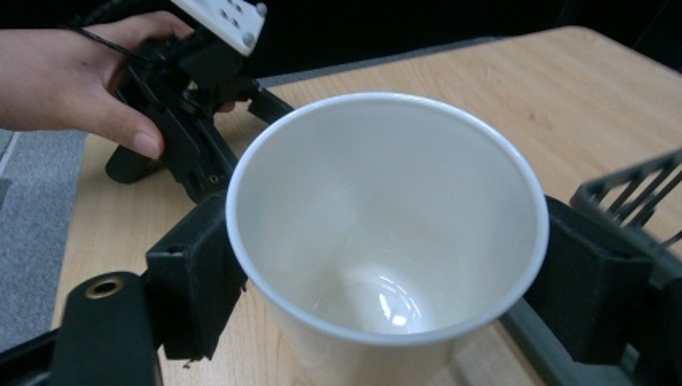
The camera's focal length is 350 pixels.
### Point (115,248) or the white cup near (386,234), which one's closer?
the white cup near (386,234)

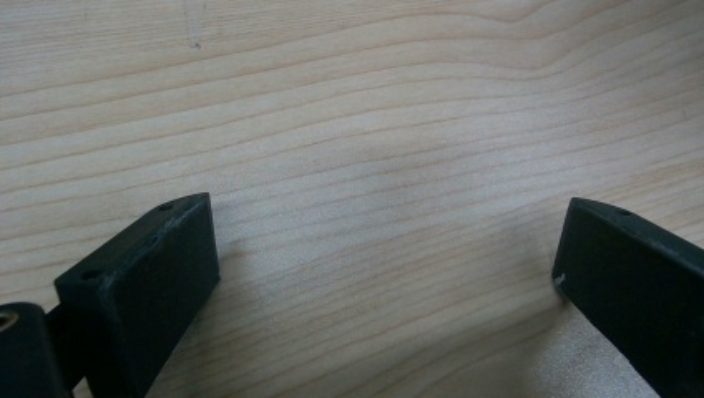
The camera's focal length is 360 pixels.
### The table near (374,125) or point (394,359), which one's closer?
point (394,359)

